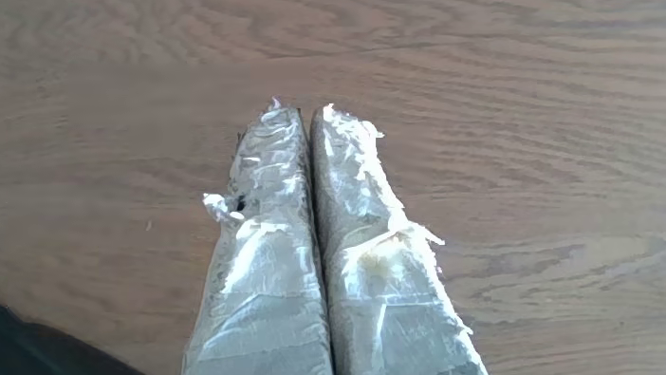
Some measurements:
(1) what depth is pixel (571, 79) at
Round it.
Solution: 55cm
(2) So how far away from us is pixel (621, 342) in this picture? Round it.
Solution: 59cm
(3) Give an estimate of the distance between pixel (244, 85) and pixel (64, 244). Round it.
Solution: 22cm
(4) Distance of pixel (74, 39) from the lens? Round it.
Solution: 51cm
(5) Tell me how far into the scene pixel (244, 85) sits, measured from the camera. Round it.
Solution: 53cm
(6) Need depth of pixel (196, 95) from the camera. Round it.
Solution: 53cm
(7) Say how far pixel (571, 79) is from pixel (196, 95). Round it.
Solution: 32cm
